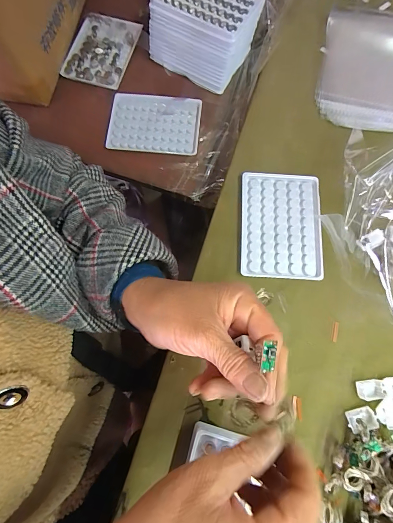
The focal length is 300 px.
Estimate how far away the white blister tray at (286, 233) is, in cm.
36.0
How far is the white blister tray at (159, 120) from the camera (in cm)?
44.3
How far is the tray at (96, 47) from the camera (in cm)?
47.3
